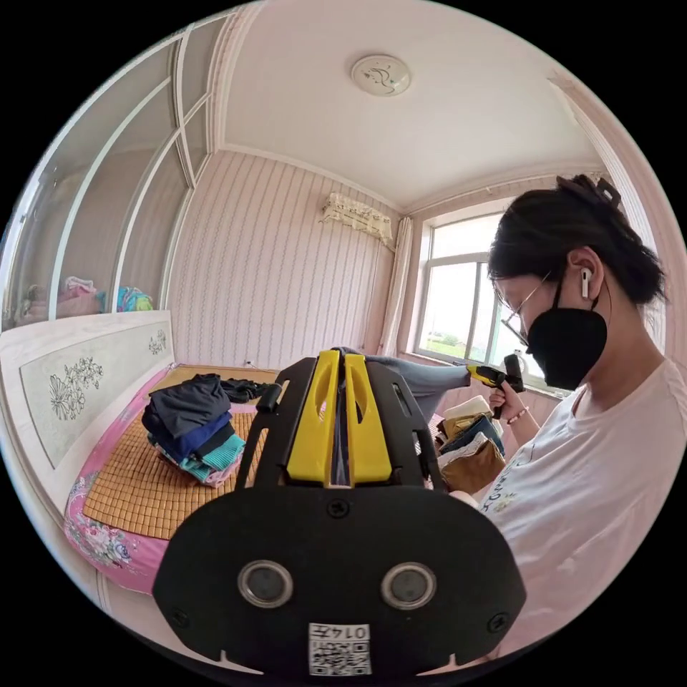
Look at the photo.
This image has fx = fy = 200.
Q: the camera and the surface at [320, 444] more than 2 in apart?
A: Yes
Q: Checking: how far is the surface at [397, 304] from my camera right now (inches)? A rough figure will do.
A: About 103 in
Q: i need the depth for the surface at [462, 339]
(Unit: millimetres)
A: About 2111 mm
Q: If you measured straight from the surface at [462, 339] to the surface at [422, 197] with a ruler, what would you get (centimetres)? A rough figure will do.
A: About 218 cm
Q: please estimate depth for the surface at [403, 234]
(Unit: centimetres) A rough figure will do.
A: About 261 cm
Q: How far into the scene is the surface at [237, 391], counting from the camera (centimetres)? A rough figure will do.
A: About 129 cm
